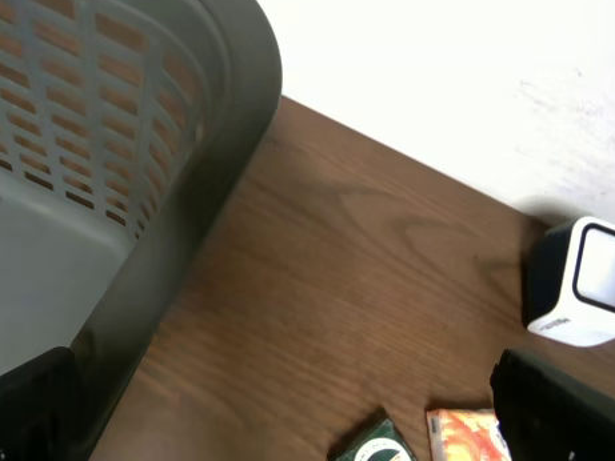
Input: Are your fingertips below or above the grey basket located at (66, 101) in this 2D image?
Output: The fingertips appear below the grey basket located at (66, 101) in the 2D image.
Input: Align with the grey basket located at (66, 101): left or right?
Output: In this image, the grey basket sits on the gripper's left.
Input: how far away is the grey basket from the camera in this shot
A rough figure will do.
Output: From the lens, the grey basket is about 258 millimetres away.
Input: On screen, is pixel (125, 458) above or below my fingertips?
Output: Pixel (125, 458) appears below the fingertips in the 2D image.
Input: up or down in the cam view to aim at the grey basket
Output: In the camera picture, the jaws need to travel toward the grey basket by going up.
